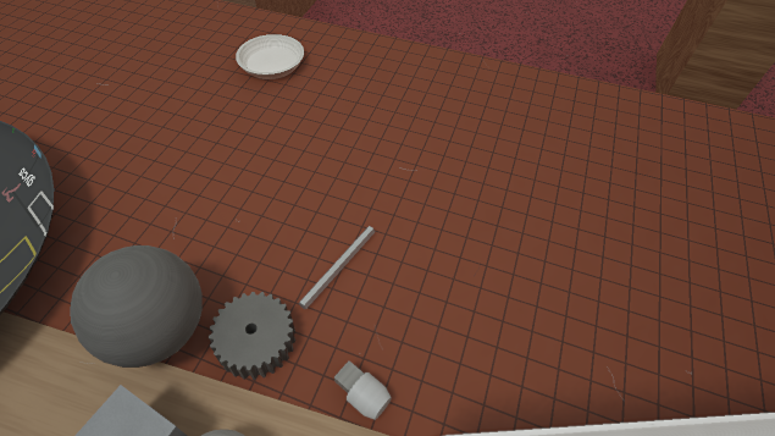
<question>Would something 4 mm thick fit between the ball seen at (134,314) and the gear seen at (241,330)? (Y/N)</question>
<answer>Y</answer>
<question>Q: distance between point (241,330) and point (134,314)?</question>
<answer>approx. 62 mm</answer>
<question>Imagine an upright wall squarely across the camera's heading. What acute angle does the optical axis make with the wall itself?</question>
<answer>approx. 37°</answer>
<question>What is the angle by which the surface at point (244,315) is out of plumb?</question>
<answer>approx. 90°</answer>
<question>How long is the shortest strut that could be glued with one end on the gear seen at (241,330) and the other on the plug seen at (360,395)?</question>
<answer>approx. 32 mm</answer>
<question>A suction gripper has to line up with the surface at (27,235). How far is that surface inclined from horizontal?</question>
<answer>approx. 26°</answer>
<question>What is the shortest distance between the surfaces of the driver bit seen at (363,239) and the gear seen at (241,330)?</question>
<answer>approx. 9 mm</answer>
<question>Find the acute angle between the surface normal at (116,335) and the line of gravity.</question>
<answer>approx. 53°</answer>
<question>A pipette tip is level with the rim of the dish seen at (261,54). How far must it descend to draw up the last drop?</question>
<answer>approx. 9 mm</answer>
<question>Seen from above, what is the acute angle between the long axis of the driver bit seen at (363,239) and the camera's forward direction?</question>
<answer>approx. 31°</answer>
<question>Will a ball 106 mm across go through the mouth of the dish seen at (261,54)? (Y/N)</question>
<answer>N</answer>
